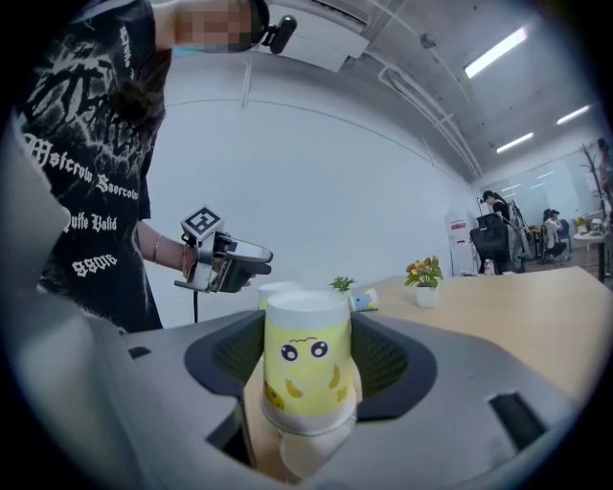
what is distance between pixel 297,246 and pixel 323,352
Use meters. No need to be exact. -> 0.68 m
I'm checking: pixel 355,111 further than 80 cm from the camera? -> yes
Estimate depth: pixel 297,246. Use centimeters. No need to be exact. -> 75 cm
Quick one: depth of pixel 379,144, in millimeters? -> 1237 mm
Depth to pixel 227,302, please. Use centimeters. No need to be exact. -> 59 cm
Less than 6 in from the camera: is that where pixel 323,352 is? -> yes
